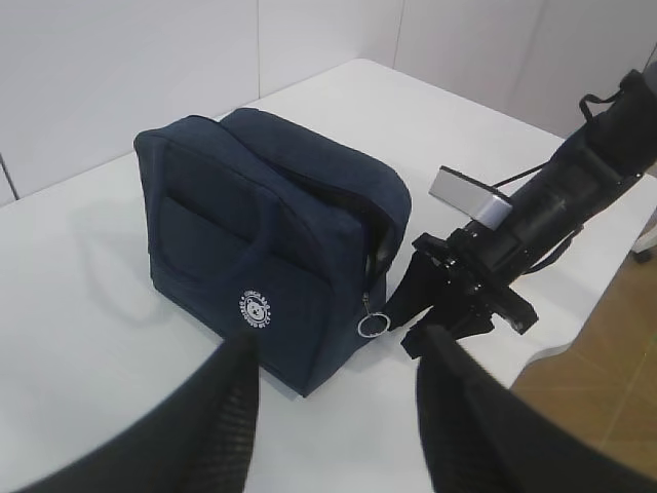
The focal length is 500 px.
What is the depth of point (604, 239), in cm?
64.9
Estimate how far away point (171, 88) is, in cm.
72.8
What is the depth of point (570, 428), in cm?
128.2
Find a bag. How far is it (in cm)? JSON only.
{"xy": [258, 227], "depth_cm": 38.7}
